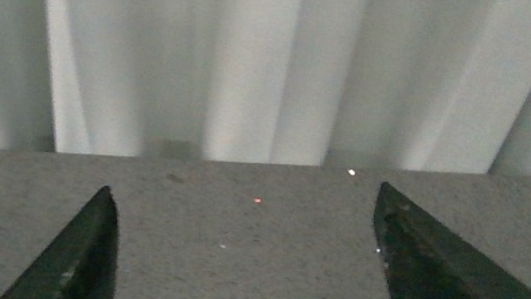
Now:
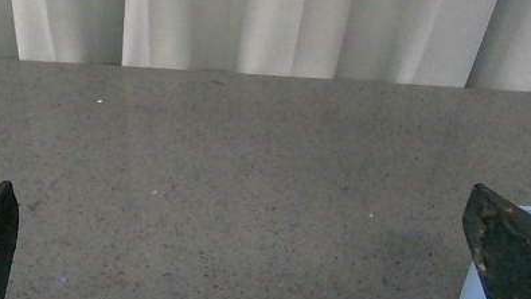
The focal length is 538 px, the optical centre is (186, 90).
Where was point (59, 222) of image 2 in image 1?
out of view
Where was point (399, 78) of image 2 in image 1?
[407, 166]
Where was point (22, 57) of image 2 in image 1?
out of view
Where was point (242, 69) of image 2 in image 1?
[207, 157]
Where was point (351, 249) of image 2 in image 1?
out of view
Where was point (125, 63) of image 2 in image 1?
[59, 152]
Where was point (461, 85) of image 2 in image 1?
[483, 172]
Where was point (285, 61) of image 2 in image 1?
[261, 150]
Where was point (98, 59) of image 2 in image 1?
[29, 140]
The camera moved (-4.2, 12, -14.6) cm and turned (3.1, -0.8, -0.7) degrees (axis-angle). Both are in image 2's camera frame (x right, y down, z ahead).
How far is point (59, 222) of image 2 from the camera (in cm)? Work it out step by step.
Same point in image 1: out of view, so can't triangulate
Depth by eye ~ 44.6 cm
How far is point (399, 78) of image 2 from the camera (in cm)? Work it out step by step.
Same point in image 1: (407, 166)
Lens distortion: small
Corrected for the turn = (407, 166) rotated by (-3.1, 0.8, 0.7) degrees = (417, 199)
Shift in y = 199 - 78 = 121 px
Pixels from centre = 199 - 90 = 109 px
Depth = (focal length * move down - pixels from centre * move ahead) / shift = (538 * 12 - 109 * (-14.6)) / 121 = (6456 - (-1591.4)) / 121 = 8047.4 / 121 = 66.5 cm
